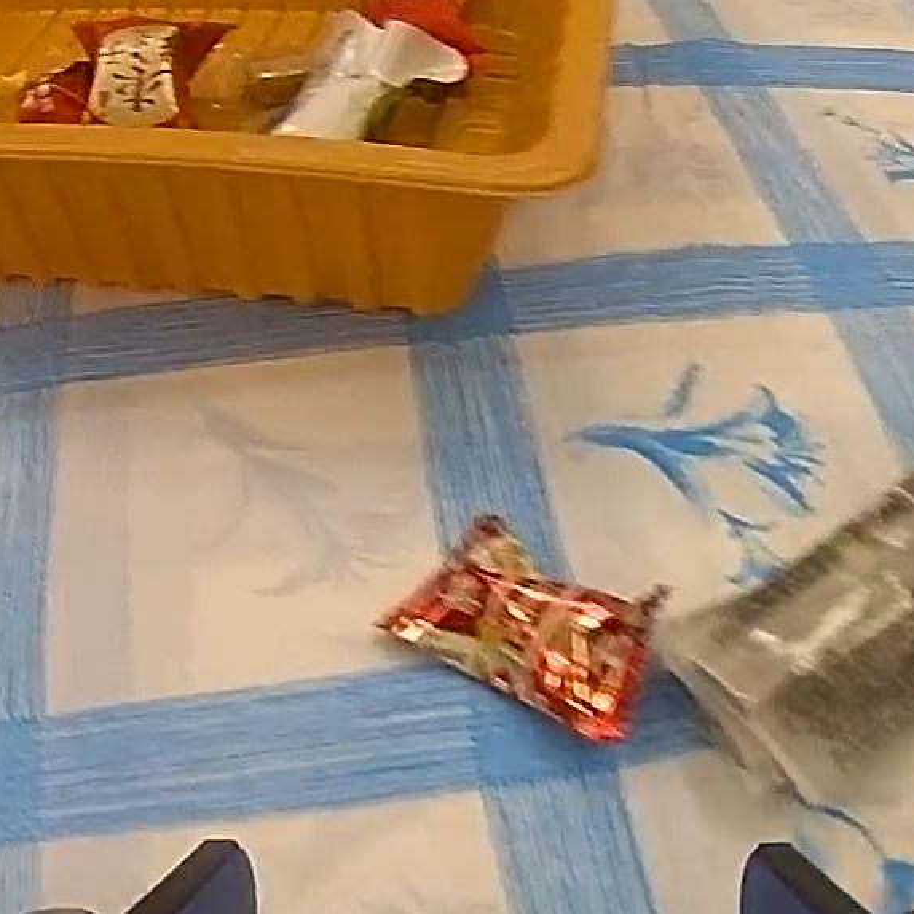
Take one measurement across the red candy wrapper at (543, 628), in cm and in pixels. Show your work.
Actual span ≈ 4.8 cm
Opposite edges: (432, 573), (645, 679)
Span in the image = √((645 − 432)² + (679 − 573)²) = 238 px
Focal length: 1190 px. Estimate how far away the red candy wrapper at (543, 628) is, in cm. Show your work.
Distance = focal length × actual span / span in the image = 1190 × 4.8 / 238 = 24.0 cm
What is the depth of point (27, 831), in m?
0.212
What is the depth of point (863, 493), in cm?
27.1
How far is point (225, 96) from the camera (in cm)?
34.7
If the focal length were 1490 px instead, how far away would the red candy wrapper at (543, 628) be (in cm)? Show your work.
Distance = focal length × actual span / span in the image = 1490 × 4.8 / 238 = 30.1 cm
